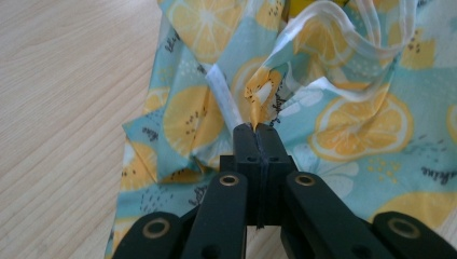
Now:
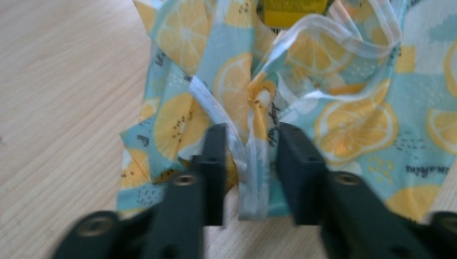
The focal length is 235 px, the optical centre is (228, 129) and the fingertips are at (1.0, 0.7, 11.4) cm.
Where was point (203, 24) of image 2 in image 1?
[229, 13]
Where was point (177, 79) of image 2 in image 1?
[189, 68]
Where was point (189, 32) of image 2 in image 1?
[211, 17]
